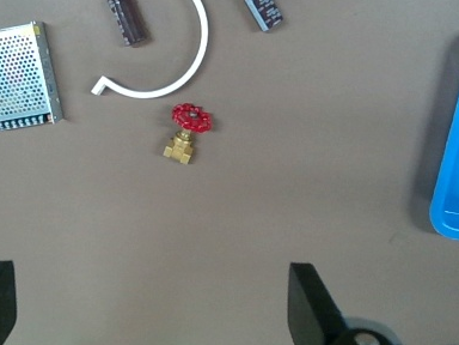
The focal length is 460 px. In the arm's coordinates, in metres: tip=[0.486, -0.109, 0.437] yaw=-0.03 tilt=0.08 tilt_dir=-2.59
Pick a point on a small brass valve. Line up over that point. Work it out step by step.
Small brass valve: pixel (185, 132)
Going straight down, the gripper lands at: (194, 119)
Error right in the image ≈ -0.013 m
Error up in the image ≈ -0.019 m
Image right, in the arm's axes = (cos(yaw), sin(yaw)) = (cos(-0.03), sin(-0.03)) = (1.000, -0.030)
Image up, in the arm's axes = (-sin(yaw), cos(yaw)) = (0.030, 1.000)
Move = error right * image right + error up * image up = -0.013 * (1.000, -0.030) + (-0.019) * (0.030, 1.000) = (-0.014, -0.019) m
Target = tip + move = (0.486, -0.109) + (-0.014, -0.019) = (0.472, -0.128) m
Length of the move = sqrt((-0.014)^2 + (-0.019)^2) = 0.024 m
Lined up to begin with (within 0.02 m)? 0.024 >= 0.02, so no
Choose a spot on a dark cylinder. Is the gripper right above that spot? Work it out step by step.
Dark cylinder: pixel (127, 18)
Going straight down, the gripper lands at: (194, 119)
Error right in the image ≈ -0.081 m
Error up in the image ≈ 0.125 m
Image right, in the arm's axes = (cos(yaw), sin(yaw)) = (cos(-0.03), sin(-0.03)) = (1.000, -0.030)
Image up, in the arm's axes = (-sin(yaw), cos(yaw)) = (0.030, 1.000)
Move = error right * image right + error up * image up = -0.081 * (1.000, -0.030) + 0.125 * (0.030, 1.000) = (-0.077, 0.127) m
Target = tip + move = (0.486, -0.109) + (-0.077, 0.127) = (0.409, 0.018) m
Length of the move = sqrt((-0.077)^2 + 0.127^2) = 0.149 m
Lined up (within 0.02 m)? 0.149 >= 0.02, so no
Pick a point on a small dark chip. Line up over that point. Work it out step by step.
Small dark chip: pixel (263, 7)
Going straight down, the gripper lands at: (194, 119)
Error right in the image ≈ 0.083 m
Error up in the image ≈ 0.133 m
Image right, in the arm's axes = (cos(yaw), sin(yaw)) = (cos(-0.03), sin(-0.03)) = (1.000, -0.030)
Image up, in the arm's axes = (-sin(yaw), cos(yaw)) = (0.030, 1.000)
Move = error right * image right + error up * image up = 0.083 * (1.000, -0.030) + 0.133 * (0.030, 1.000) = (0.087, 0.131) m
Target = tip + move = (0.486, -0.109) + (0.087, 0.131) = (0.573, 0.022) m
Length of the move = sqrt(0.087^2 + 0.131^2) = 0.157 m
Lined up to begin with (within 0.02 m)? 0.157 >= 0.02, so no
